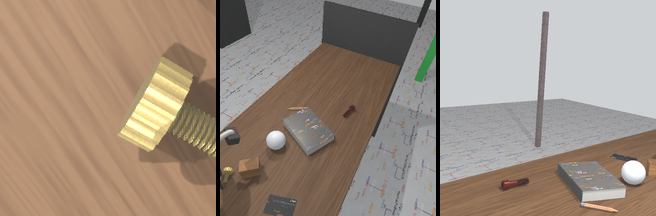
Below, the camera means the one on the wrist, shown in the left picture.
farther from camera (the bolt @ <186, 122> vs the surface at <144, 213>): The surface at <144, 213>.
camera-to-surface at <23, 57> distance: 168 millimeters.
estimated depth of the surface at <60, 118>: 173 millimeters.
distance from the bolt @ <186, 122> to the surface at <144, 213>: 49 millimeters.
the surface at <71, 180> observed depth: 179 millimeters.
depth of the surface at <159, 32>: 159 millimeters.
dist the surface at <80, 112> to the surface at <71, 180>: 27 millimeters.
